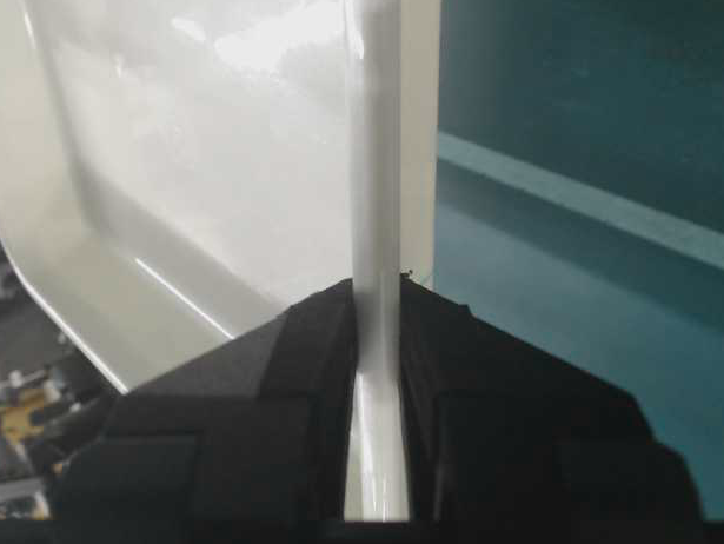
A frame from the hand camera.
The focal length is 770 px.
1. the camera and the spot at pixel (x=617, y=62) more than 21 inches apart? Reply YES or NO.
NO
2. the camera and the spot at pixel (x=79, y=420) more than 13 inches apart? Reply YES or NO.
YES
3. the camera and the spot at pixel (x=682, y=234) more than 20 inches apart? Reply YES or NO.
NO
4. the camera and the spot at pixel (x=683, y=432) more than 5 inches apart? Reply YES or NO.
YES
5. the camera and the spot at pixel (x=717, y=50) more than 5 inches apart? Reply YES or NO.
YES
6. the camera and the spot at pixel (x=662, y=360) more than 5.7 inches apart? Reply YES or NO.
YES
